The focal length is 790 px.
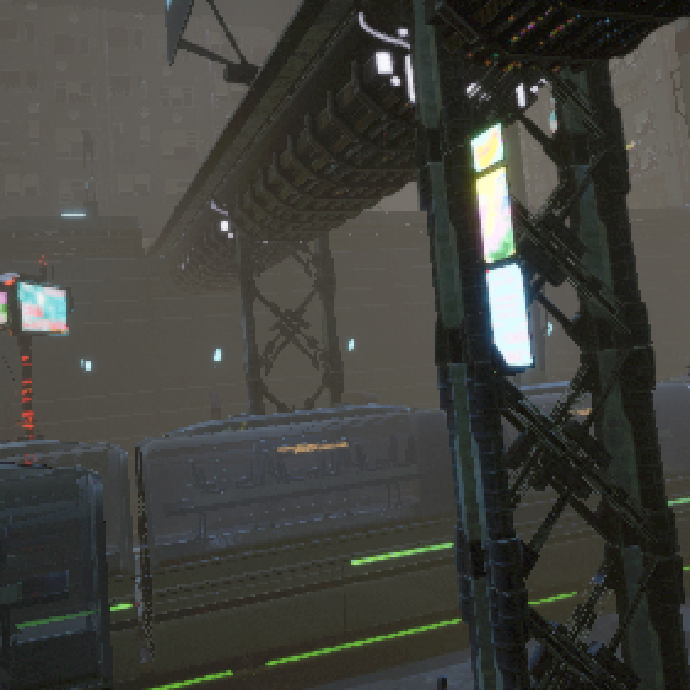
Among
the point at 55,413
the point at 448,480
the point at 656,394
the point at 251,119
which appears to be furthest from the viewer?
the point at 55,413

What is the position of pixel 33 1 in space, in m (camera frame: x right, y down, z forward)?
(-15.95, -17.73, 39.22)

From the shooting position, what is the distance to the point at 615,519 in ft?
40.4

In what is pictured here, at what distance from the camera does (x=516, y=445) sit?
471 inches

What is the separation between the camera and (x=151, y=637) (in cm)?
1857

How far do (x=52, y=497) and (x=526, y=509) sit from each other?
2150 centimetres

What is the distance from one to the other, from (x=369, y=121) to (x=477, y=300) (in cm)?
449

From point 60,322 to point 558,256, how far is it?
16.9 meters

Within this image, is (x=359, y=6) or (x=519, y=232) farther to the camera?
(x=359, y=6)

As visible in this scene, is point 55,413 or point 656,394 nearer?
point 656,394

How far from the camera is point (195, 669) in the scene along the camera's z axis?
19.6 meters

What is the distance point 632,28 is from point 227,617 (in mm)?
14921

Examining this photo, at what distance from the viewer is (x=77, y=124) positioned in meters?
45.8

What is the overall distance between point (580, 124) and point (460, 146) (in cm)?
237

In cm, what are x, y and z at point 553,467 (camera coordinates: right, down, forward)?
(288, 164, 1092)

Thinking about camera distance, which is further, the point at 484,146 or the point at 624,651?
the point at 624,651

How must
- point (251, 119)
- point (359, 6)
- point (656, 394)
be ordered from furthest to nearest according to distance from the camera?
1. point (656, 394)
2. point (251, 119)
3. point (359, 6)

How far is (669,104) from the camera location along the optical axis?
2325 inches

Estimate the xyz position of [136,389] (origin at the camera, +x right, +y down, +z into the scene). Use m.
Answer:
(-9.26, 1.80, 35.67)

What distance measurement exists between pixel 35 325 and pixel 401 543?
1169 cm

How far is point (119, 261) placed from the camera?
35271 mm

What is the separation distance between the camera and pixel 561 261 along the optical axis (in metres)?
11.2

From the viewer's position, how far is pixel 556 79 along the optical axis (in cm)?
1140
